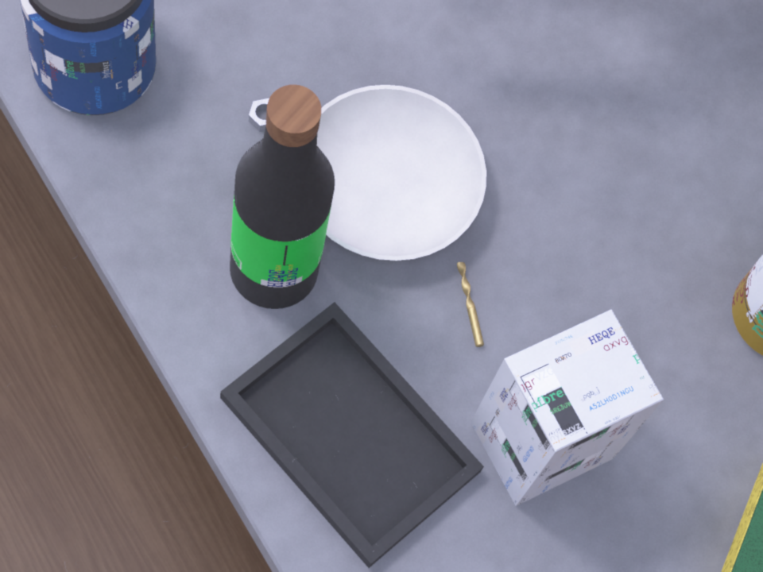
<question>Estimate the true distance between the point at <115, 28> and the box at <564, 407>. Measure in centimeters. Format: JSON</question>
<answer>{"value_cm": 37.1}</answer>
<question>Okay, the box at <564, 407> versus the point at <444, 182>: which one's closer to the camera? Format: JSON</question>
<answer>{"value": "box at <564, 407>"}</answer>
<question>In this photo, does the bowl at <400, 171> lie less than 50 cm from the point the shot was taken from? Format: JSON</question>
<answer>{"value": false}</answer>
